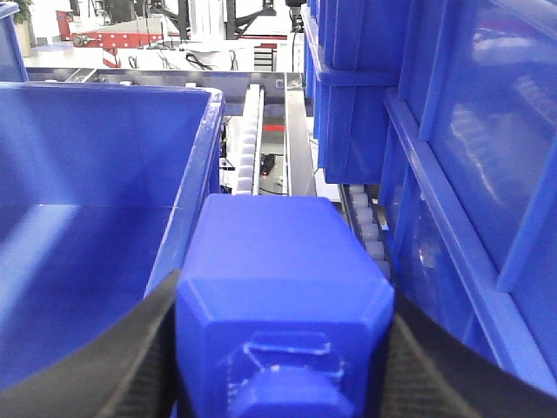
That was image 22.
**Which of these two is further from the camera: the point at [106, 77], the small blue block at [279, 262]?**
the point at [106, 77]

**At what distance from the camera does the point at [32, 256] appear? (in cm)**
approximately 50.7 centimetres

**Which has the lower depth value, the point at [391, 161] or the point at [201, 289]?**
the point at [201, 289]

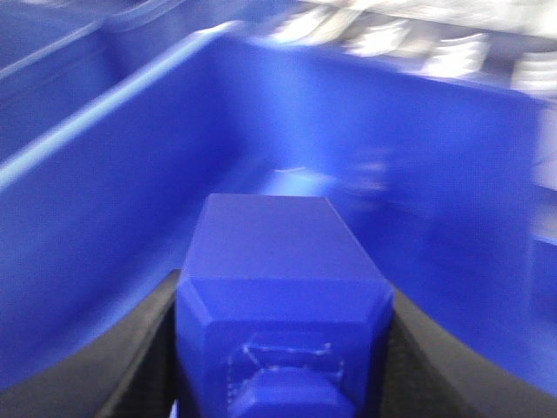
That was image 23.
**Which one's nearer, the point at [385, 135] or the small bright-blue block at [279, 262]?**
the small bright-blue block at [279, 262]

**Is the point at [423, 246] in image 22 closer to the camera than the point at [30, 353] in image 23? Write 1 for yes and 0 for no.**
0

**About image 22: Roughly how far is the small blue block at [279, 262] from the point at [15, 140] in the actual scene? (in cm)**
approximately 54.7 centimetres

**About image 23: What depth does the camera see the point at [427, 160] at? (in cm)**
approximately 43.8 centimetres

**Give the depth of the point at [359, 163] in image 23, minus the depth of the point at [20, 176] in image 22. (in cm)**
-7.7 centimetres

